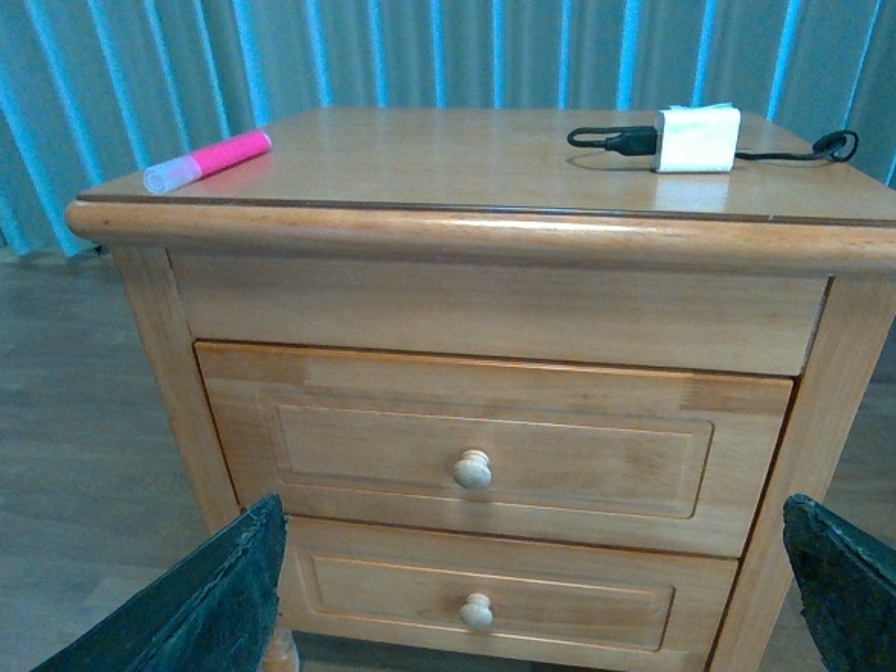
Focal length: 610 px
- Relative to my fingertips, how far to the side is the round pale knob at <470, 469>? (in cm)
- Left: 1.1 cm.
- The round pale knob at <470, 469> — how far ahead of the fingertips along the approach axis?
(a) 22.7 cm
(b) 7.7 cm
(c) 38.8 cm
(d) 13.2 cm
- a
